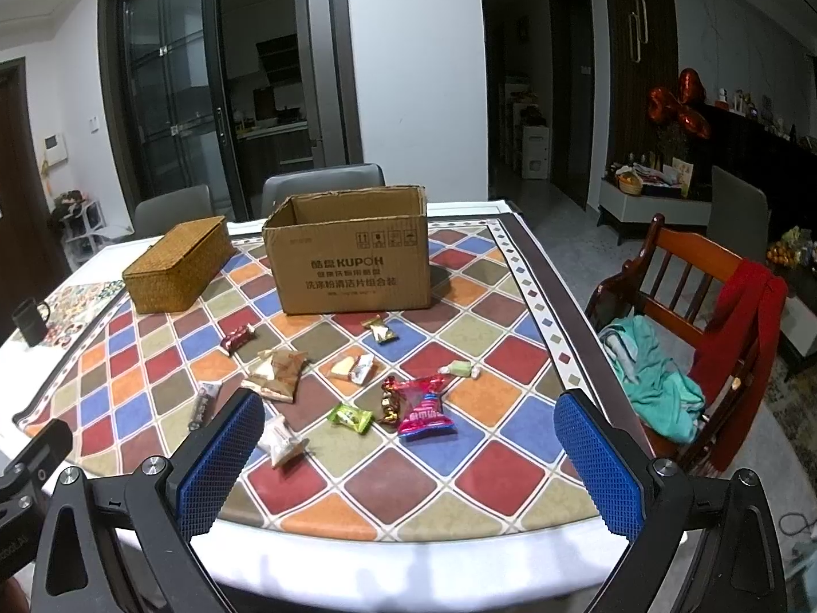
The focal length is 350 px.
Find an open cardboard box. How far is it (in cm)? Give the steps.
Location: (350, 249)
Endpoints: (267, 256), (428, 245)
Apparent span = √((428 − 267)² + (256 − 245)²) = 161 px
True span ≈ 23.0 cm
Distance = focal length × true span ÷ apparent span = 350 × 23.0 ÷ 161 = 50.0 cm
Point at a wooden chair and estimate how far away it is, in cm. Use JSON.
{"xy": [691, 326], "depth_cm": 56.6}
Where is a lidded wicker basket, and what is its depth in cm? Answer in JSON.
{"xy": [178, 263], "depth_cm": 55.4}
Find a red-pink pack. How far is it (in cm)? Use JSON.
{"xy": [423, 405], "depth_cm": 34.6}
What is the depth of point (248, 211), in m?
1.863
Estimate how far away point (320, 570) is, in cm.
22.2
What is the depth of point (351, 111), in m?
1.481
